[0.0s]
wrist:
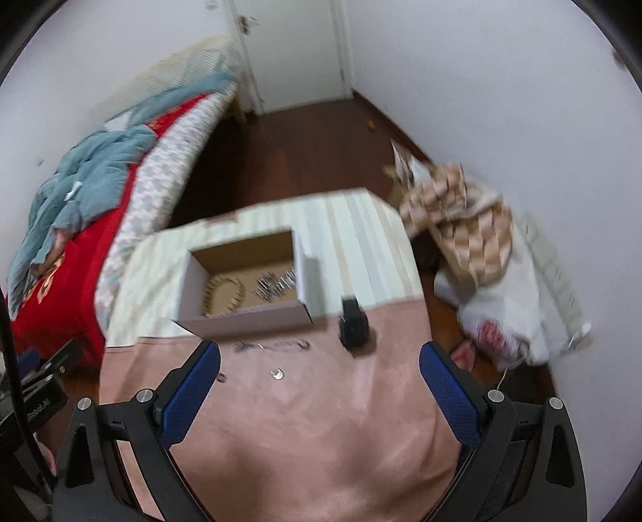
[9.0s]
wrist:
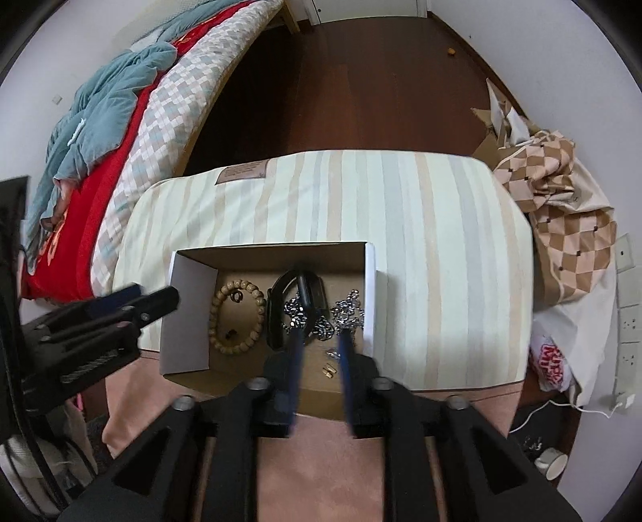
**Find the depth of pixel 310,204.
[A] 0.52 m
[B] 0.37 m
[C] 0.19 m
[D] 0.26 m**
[D] 0.26 m

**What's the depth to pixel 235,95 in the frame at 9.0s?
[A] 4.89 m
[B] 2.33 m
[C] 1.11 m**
[C] 1.11 m

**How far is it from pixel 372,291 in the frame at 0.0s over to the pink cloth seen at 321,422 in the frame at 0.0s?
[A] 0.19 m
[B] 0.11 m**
[A] 0.19 m

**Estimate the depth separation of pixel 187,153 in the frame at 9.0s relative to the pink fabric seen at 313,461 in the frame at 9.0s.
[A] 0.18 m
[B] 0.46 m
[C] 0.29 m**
[C] 0.29 m

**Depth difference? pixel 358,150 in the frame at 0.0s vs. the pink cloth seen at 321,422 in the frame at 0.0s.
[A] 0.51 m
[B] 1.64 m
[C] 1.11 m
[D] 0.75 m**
[C] 1.11 m

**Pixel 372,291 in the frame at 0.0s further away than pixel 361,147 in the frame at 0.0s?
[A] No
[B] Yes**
[A] No

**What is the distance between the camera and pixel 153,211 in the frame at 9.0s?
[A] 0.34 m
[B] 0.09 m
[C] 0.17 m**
[A] 0.34 m

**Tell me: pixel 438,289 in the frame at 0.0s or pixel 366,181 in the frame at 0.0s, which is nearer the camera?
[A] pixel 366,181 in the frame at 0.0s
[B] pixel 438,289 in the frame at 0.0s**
[B] pixel 438,289 in the frame at 0.0s

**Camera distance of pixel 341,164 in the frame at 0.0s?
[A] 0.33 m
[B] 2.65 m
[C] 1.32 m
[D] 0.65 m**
[C] 1.32 m

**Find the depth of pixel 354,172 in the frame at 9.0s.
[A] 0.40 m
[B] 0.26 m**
[B] 0.26 m

